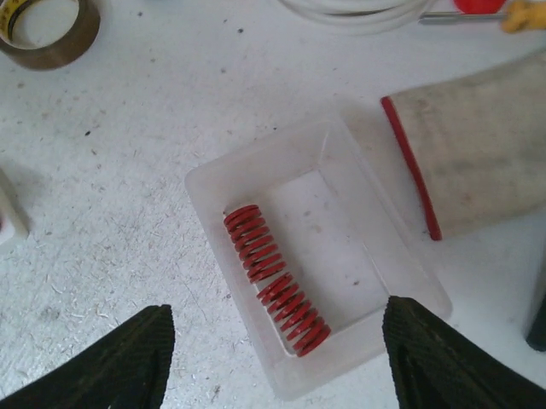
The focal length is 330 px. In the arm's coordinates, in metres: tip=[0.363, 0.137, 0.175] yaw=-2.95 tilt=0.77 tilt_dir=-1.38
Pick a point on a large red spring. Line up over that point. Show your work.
Large red spring: at (287, 304)
Spot straight below the gripper: (276, 310)
Gap right in the image ≈ 0.008 m
Gap up in the image ≈ 0.004 m
Image right, in the arm's axes = (cos(yaw), sin(yaw)) = (cos(-2.95), sin(-2.95)) = (-0.982, -0.190)
Image up, in the arm's axes = (-sin(yaw), cos(yaw)) = (0.190, -0.982)
Move = gap right · image right + gap up · image up = 0.008 · (-0.982, -0.190) + 0.004 · (0.190, -0.982) = (-0.007, -0.005) m
Goal = tip + move = (0.363, 0.137) + (-0.007, -0.005) = (0.356, 0.132) m
Distance to move = √((-0.007)² + (-0.005)²) = 0.009 m
Lined up before the move (within 0.02 m)? 0.009 < 0.02, so yes
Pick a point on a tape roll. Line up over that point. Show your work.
Tape roll: at (57, 54)
Spot straight below the gripper: (276, 310)
Gap right in the image ≈ -0.203 m
Gap up in the image ≈ 0.226 m
Image right, in the arm's axes = (cos(yaw), sin(yaw)) = (cos(-2.95), sin(-2.95)) = (-0.982, -0.190)
Image up, in the arm's axes = (-sin(yaw), cos(yaw)) = (0.190, -0.982)
Move = gap right · image right + gap up · image up = -0.203 · (-0.982, -0.190) + 0.226 · (0.190, -0.982) = (0.242, -0.183) m
Goal = tip + move = (0.363, 0.137) + (0.242, -0.183) = (0.605, -0.046) m
Distance to move = √(0.242² + (-0.183)²) = 0.303 m
Lined up before the move (within 0.02 m)? 0.303 ≥ 0.02, so no
